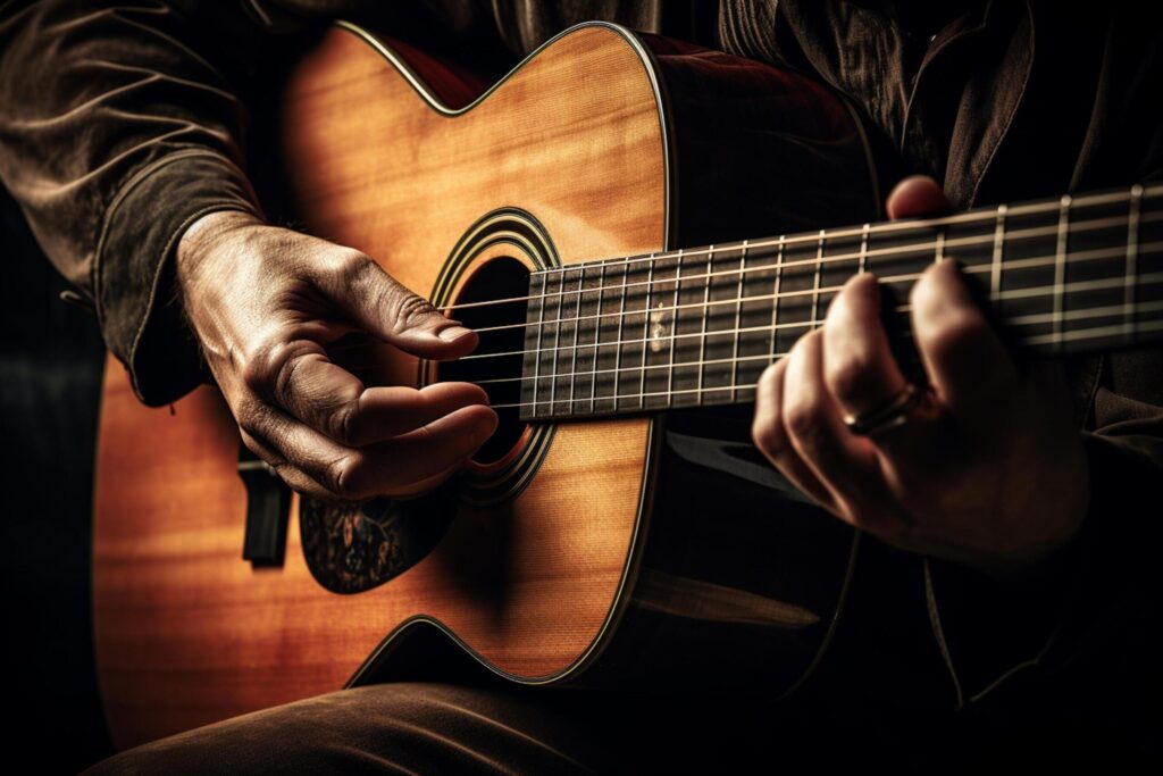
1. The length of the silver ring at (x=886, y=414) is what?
25 mm
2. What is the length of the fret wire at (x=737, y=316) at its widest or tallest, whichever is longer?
52 mm
